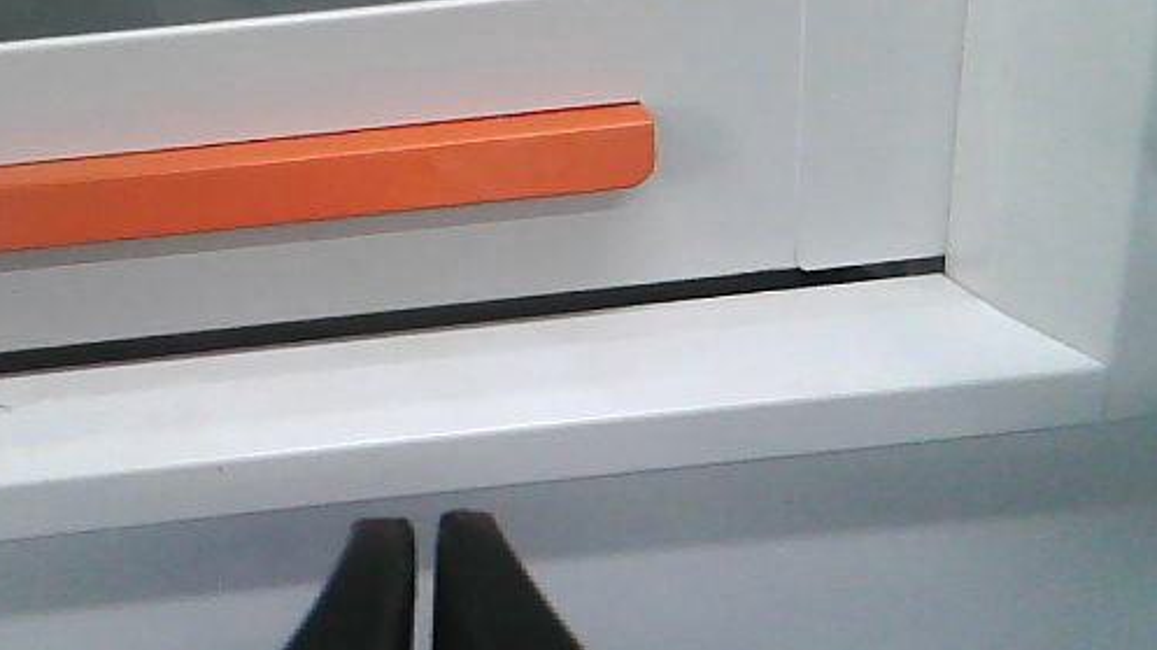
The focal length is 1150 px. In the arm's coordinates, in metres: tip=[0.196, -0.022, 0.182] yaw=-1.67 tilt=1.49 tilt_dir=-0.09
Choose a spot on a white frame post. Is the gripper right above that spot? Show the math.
White frame post: pixel (1051, 52)
Where the gripper would land: (423, 606)
Offset right in the image ≈ 0.190 m
Offset up in the image ≈ 0.251 m
Image right, in the arm's axes = (cos(yaw), sin(yaw)) = (cos(-1.67), sin(-1.67)) = (-0.099, -0.995)
Image up, in the arm's axes = (-sin(yaw), cos(yaw)) = (0.995, -0.099)
Move = offset right × image right + offset up × image up = 0.190 × (-0.099, -0.995) + 0.251 × (0.995, -0.099) = (0.231, -0.214) m
Target = tip + move = (0.196, -0.022) + (0.231, -0.214) = (0.427, -0.236) m
Length of the move = √(0.231² + (-0.214)²) = 0.315 m
Lined up (within 0.02 m)? 0.315 ≥ 0.02, so no
